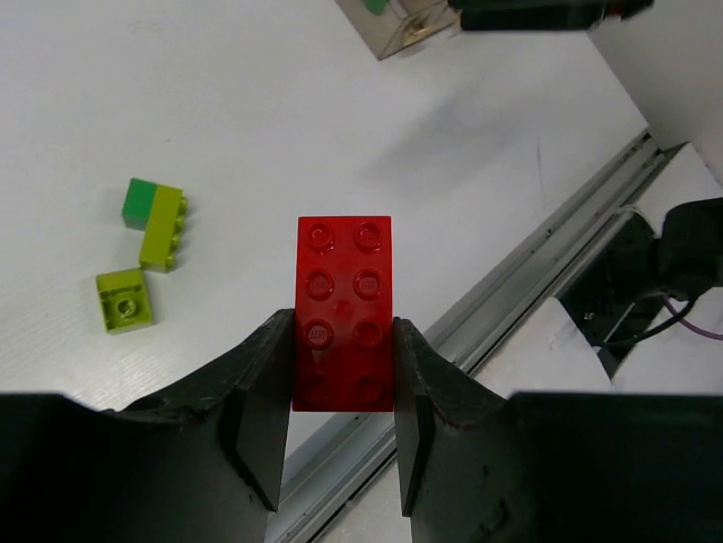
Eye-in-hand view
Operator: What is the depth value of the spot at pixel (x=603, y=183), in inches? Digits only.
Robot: 24.1
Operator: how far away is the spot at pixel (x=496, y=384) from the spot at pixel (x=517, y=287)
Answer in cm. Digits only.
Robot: 12.5
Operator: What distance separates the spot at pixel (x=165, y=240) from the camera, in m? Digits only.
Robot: 0.338
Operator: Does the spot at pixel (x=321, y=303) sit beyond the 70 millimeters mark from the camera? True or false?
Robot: True.
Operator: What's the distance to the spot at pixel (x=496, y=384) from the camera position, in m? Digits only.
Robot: 0.449
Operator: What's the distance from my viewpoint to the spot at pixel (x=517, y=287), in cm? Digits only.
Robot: 51.6
